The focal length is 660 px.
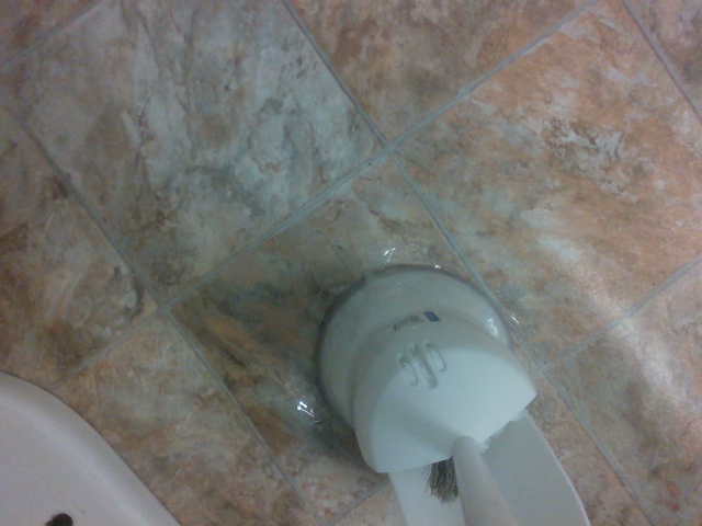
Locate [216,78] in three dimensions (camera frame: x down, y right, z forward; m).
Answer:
(-0.122, -0.093, 0.460)

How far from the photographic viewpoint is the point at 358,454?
48.7cm

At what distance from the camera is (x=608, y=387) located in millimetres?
487

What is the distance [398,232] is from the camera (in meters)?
0.475

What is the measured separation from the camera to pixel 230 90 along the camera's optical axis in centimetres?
46.2

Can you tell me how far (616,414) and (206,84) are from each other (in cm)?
37.5

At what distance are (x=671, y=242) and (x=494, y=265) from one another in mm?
128

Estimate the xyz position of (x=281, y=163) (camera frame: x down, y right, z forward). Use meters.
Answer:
(-0.065, -0.050, 0.468)

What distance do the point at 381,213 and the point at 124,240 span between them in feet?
0.593

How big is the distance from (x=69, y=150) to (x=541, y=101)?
1.077ft

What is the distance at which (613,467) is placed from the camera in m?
0.492

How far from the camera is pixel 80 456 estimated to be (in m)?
0.461

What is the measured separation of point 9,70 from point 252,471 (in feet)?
1.064

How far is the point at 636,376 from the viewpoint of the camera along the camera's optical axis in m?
0.486

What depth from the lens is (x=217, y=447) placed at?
0.482 metres

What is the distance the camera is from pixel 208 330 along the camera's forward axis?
18.69 inches

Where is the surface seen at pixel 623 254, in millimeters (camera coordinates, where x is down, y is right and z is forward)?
(-1, 194, 480)

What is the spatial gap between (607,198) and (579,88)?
8.0 cm
